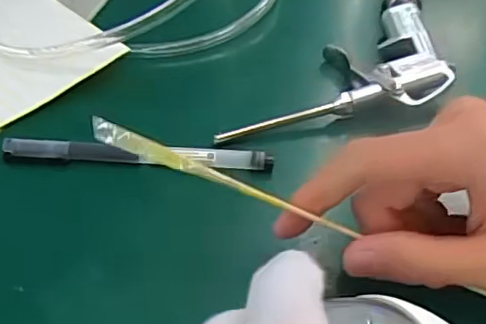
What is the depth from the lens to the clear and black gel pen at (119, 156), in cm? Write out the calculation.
Edges: (2, 149), (273, 163)
True size across the line of sight ≈ 14.8 cm
Size in the image = √((273 - 2)² + (163 - 149)²) = 271 px
Focal length ≈ 550 px
Distance = focal length × true size / size in the image = 550 × 14.8 / 271 = 30.0 cm
